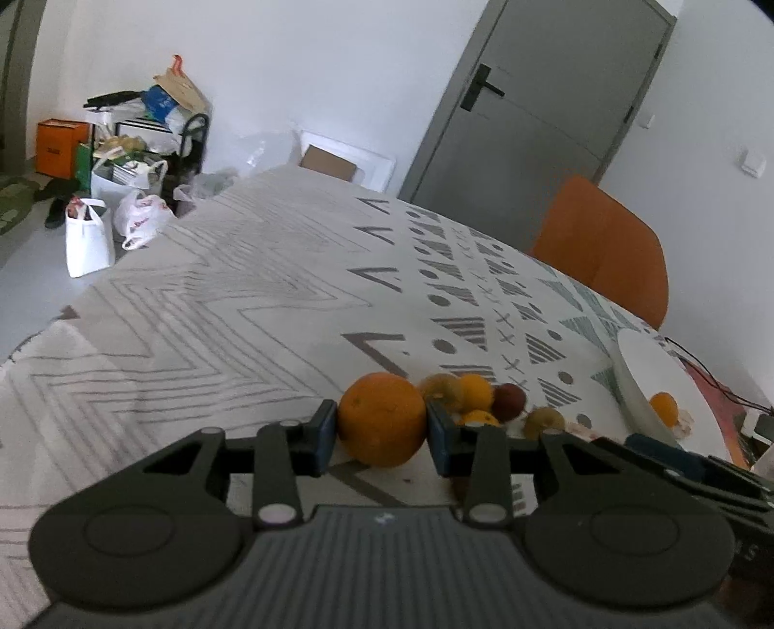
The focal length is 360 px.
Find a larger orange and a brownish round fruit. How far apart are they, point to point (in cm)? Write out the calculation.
Larger orange: pixel (382, 422), depth ≈ 13.2 cm
Brownish round fruit: pixel (509, 402), depth ≈ 21.2 cm
Gap across the image ≈ 7.9 cm
Depth gap = 21.2 - 13.2 = 8.0 cm
Distance = √(gap across the image² + depth gap²) = √(7.9² + 8.0²) = 11.2 cm
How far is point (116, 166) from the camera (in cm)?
110.9
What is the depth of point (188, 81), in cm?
121.4
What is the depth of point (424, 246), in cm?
37.3
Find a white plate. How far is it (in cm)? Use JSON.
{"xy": [646, 370], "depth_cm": 34.3}
